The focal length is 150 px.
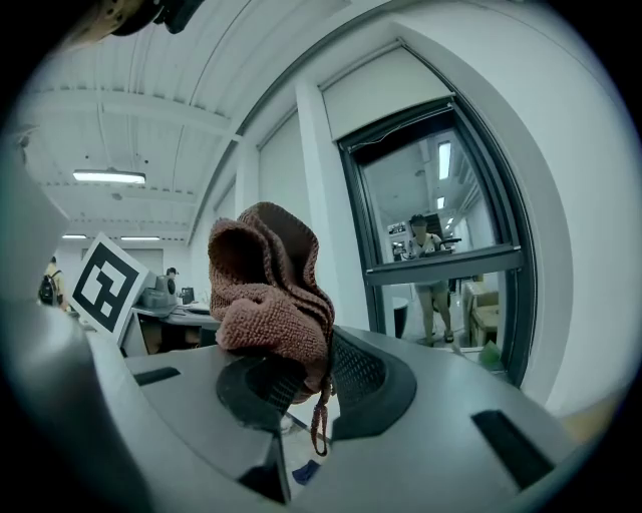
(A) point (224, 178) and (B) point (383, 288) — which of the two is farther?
(A) point (224, 178)

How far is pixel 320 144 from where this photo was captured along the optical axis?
0.667 m

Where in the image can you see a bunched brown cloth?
[270, 292]

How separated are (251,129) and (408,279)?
75.53 inches

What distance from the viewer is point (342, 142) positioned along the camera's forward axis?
2.697 feet

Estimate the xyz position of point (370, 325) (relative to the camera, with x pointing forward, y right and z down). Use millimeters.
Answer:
(739, 258, 379)

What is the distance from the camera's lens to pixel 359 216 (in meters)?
0.787

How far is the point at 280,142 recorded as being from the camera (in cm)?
121.1

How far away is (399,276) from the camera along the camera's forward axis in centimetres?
68.2

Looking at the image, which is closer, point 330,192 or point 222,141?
point 330,192

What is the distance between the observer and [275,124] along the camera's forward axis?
122.6 centimetres

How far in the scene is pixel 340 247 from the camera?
62.3 centimetres

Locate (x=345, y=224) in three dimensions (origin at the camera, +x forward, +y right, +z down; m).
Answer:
(0.699, 0.111, -0.137)

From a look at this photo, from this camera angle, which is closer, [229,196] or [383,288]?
[383,288]

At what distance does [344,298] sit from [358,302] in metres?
0.127

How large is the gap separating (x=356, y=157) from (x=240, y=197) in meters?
1.091

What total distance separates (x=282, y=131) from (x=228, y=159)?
3.274 feet

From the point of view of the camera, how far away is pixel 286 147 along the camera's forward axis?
115.5 centimetres
